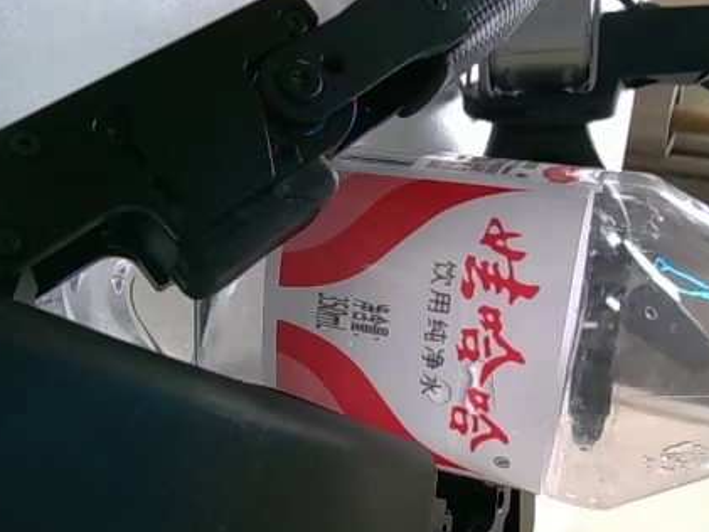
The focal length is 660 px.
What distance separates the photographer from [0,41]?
0.135m

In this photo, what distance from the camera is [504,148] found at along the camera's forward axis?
27.6cm

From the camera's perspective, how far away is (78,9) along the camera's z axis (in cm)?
14.7

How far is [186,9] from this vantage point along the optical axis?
170 mm

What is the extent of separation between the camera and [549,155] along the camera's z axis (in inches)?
10.58

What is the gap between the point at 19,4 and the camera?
137 millimetres

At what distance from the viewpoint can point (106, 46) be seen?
0.154 m
